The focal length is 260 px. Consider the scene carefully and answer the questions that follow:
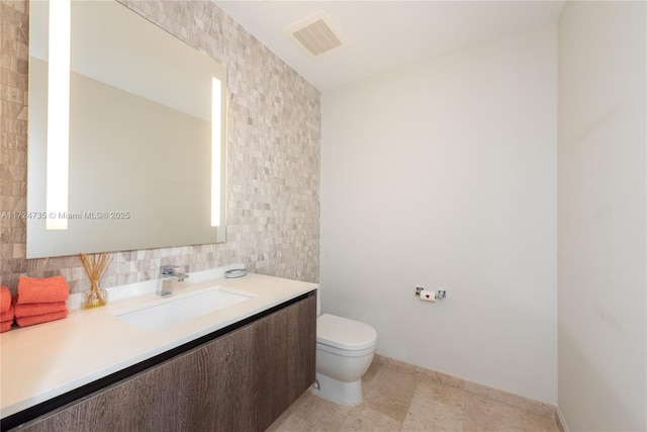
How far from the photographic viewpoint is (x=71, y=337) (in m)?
0.77

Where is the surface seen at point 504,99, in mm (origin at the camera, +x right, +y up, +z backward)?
(1205, 772, -1729)

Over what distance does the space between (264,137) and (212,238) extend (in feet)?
2.65

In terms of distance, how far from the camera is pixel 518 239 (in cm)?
168

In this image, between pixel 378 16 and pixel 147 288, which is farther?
pixel 378 16

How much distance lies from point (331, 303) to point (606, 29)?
2.32 metres

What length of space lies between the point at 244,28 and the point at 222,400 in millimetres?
2049

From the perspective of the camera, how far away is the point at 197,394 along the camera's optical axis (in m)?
0.84

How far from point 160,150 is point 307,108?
1388mm

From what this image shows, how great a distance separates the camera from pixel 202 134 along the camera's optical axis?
148 centimetres

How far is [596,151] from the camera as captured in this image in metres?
1.11

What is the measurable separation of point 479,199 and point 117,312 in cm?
209

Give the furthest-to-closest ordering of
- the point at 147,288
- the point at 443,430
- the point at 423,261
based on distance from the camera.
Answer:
the point at 423,261 → the point at 443,430 → the point at 147,288

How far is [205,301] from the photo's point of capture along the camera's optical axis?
1.34 meters

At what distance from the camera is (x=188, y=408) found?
82 cm

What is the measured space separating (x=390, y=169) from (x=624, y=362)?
1.60 meters

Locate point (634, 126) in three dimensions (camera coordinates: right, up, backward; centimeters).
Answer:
(103, 29, -86)

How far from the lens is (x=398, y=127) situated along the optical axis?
6.91 ft

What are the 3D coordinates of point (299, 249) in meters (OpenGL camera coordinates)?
(-0.20, -0.28, -2.22)

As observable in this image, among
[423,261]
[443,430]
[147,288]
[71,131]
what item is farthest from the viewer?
[423,261]

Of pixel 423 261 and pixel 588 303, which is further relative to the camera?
pixel 423 261

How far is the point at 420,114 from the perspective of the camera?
2016 mm

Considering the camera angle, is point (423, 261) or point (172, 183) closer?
point (172, 183)
